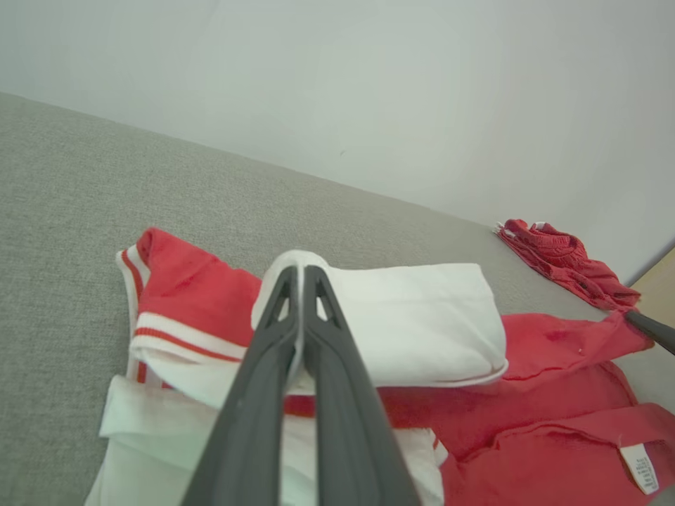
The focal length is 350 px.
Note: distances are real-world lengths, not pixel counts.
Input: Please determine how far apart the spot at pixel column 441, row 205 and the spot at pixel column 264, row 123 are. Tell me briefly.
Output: Straight line: 42.4 cm.
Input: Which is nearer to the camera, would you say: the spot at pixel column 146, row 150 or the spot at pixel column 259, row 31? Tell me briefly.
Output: The spot at pixel column 146, row 150.
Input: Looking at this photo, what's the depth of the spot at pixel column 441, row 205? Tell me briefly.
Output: The depth is 76.3 cm.
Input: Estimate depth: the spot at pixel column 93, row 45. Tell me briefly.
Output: Roughly 37.6 cm from the viewpoint.
